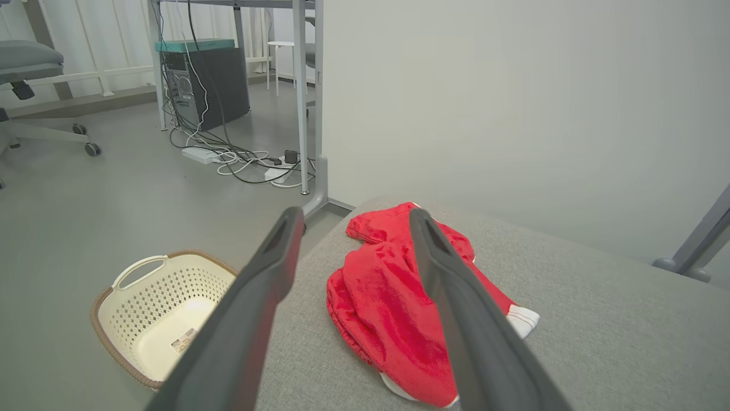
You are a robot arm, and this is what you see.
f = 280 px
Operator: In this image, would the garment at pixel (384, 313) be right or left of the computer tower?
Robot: Right
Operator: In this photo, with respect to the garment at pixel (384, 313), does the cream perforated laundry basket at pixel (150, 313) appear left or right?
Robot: Left
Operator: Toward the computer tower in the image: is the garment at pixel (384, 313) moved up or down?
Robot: Up
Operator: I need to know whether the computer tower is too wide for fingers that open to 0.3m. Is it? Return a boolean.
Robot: True
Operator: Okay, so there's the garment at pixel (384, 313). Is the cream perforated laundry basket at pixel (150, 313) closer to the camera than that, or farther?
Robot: Farther
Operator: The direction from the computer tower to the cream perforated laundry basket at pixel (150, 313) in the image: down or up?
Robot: Down
